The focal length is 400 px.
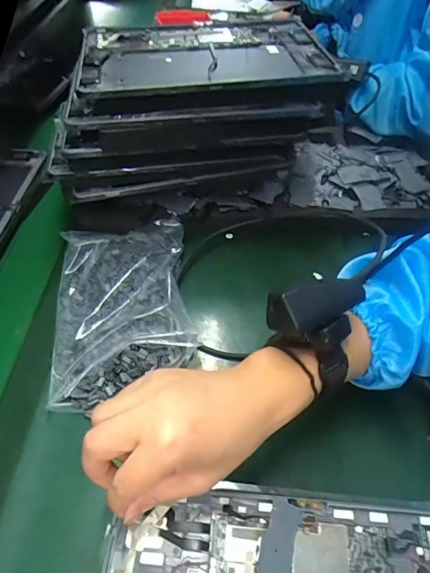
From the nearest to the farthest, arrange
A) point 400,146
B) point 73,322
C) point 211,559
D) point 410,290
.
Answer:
1. point 211,559
2. point 410,290
3. point 73,322
4. point 400,146

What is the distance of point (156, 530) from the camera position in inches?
11.10

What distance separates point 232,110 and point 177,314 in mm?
208

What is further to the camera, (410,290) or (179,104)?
(179,104)

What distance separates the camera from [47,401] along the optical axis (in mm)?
365

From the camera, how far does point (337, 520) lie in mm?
289

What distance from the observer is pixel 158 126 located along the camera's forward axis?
1.250ft

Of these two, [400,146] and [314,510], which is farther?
[400,146]

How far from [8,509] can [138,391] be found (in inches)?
6.29

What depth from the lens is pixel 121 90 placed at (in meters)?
0.363

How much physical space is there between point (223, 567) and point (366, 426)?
0.580ft

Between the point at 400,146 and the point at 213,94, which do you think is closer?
the point at 213,94

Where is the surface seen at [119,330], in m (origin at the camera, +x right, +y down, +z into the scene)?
(-0.096, 0.044, 0.401)

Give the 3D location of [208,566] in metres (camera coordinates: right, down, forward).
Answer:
(-0.004, 0.188, 0.269)

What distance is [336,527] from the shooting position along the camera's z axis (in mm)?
285

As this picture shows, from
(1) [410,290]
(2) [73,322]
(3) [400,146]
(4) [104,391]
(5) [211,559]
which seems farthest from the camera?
(3) [400,146]

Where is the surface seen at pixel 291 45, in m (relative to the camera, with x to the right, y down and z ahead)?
(0.084, -0.263, 0.437)

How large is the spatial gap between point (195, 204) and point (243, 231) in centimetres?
6.9

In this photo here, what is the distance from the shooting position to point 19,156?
59.6 centimetres

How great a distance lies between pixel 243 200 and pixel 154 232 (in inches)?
4.59

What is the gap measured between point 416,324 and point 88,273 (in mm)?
329

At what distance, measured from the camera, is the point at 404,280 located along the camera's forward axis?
1.036ft

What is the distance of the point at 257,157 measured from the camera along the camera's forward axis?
43.5cm
